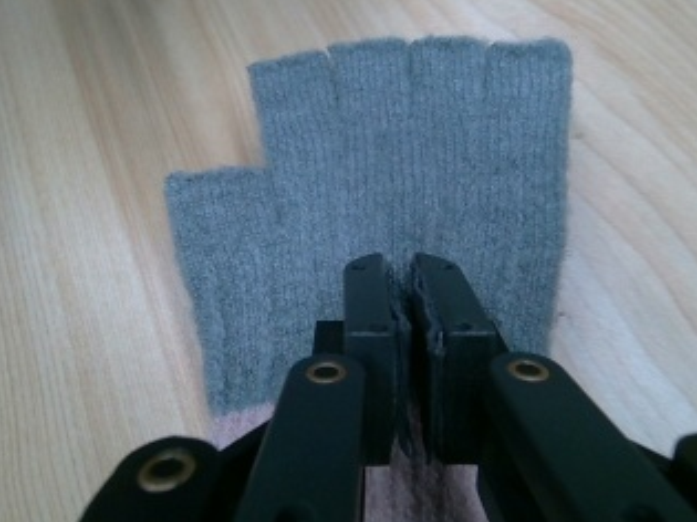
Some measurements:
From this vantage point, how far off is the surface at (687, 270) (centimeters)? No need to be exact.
14 cm
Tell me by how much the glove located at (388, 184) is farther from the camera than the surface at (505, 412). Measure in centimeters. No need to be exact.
6 cm
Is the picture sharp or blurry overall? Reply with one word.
Blurry
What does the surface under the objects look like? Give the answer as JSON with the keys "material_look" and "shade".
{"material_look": "wood grain", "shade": "light"}
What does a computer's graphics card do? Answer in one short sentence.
It processes and produces the images shown on the screen.
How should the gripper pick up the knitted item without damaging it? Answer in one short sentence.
Pinch a fold of the fabric gently and lift slowly so the knit doesn't snag or stretch.
